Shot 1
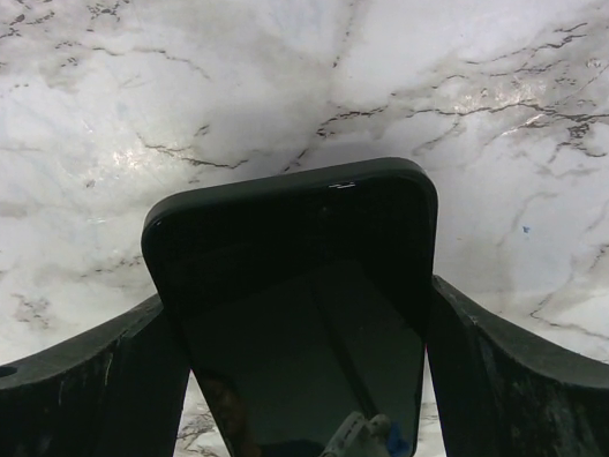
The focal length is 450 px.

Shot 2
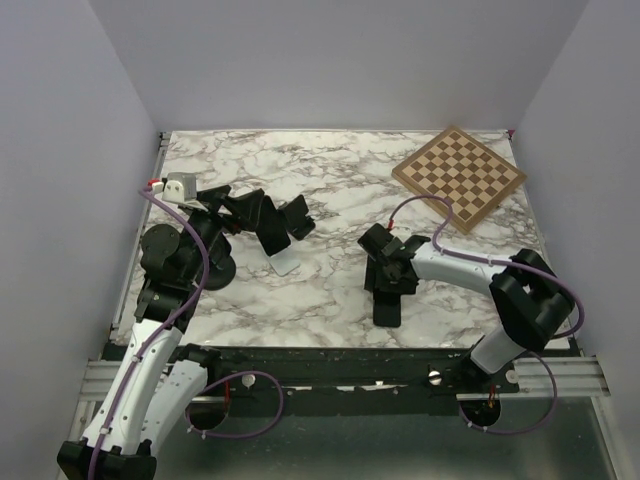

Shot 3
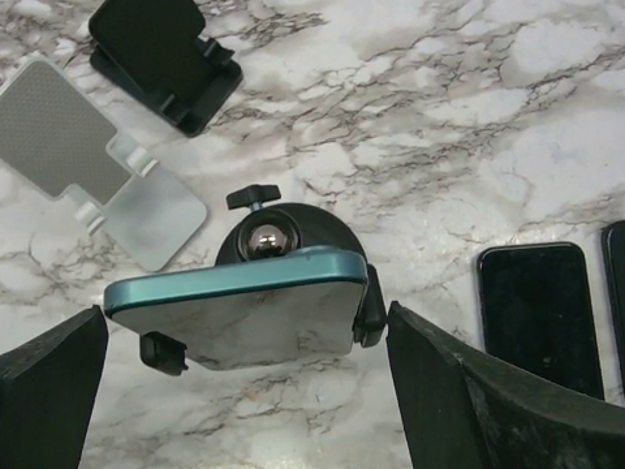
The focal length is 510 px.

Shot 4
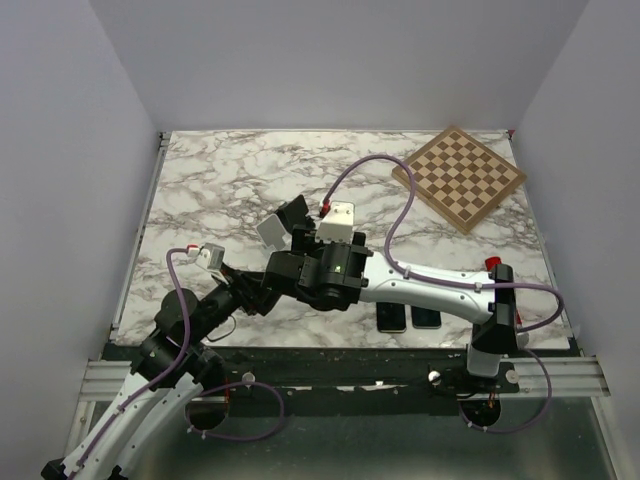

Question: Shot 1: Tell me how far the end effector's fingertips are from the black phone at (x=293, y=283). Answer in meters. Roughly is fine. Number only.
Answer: 0.03

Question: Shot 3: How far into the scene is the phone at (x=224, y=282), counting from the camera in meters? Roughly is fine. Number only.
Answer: 0.15

